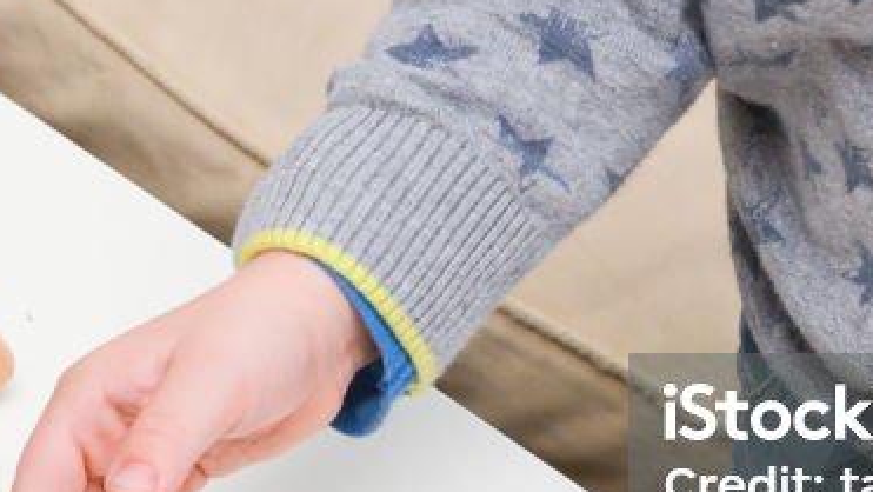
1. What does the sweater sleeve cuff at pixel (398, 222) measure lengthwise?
3.0 inches.
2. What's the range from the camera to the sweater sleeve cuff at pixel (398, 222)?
40.2 inches.
